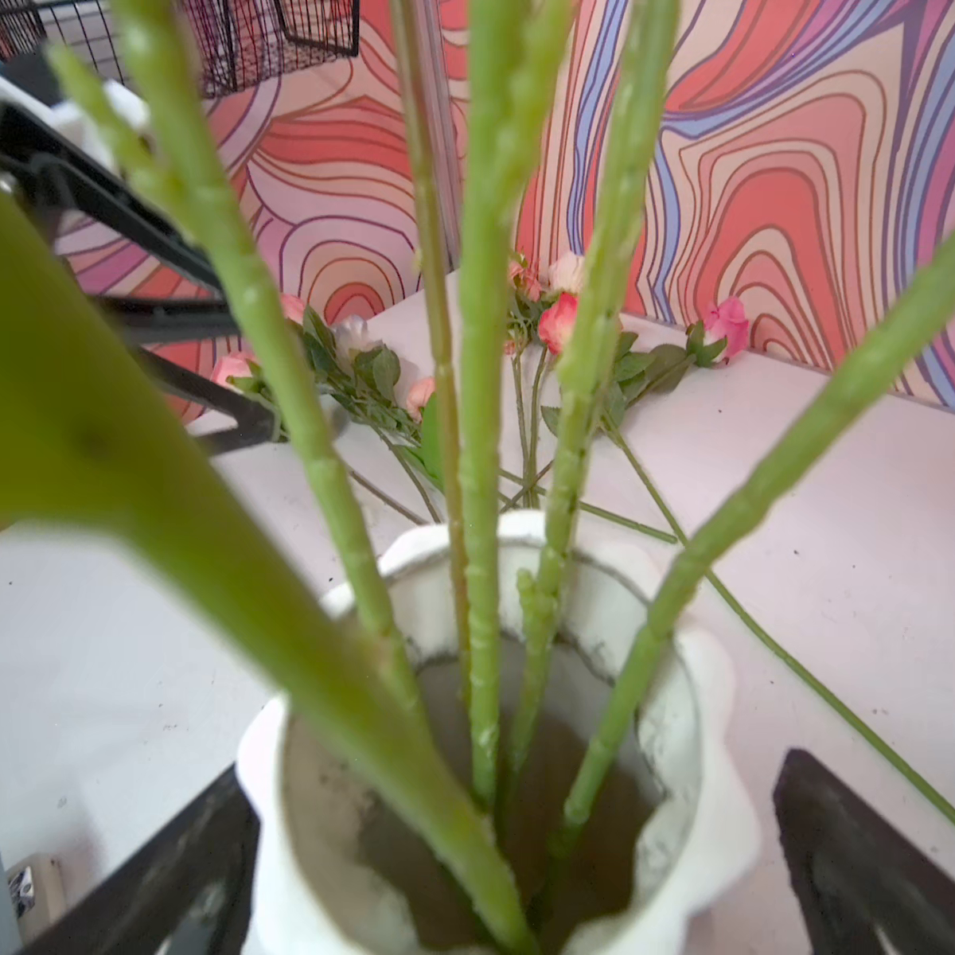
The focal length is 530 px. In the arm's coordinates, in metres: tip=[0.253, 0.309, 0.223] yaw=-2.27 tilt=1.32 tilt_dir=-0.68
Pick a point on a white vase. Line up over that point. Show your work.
White vase: pixel (330, 906)
Going straight down, the gripper lands: below the image
Error right in the image ≈ -0.019 m
Error up in the image ≈ -0.020 m, ignoring height (the point only appears above the landing spot because of the viewpoint)
Image right, in the arm's axes = (cos(yaw), sin(yaw)) = (cos(-2.27), sin(-2.27)) = (-0.644, -0.765)
Image up, in the arm's axes = (-sin(yaw), cos(yaw)) = (0.765, -0.644)
Move = error right × image right + error up × image up = -0.019 × (-0.644, -0.765) + (-0.020) × (0.765, -0.644) = (-0.003, 0.027) m
Target = tip + move = (0.253, 0.309) + (-0.003, 0.027) = (0.250, 0.336) m
Length of the move = √((-0.003)² + 0.027²) = 0.027 m
Already lined up (within 0.02 m)? 0.027 ≥ 0.02, so no
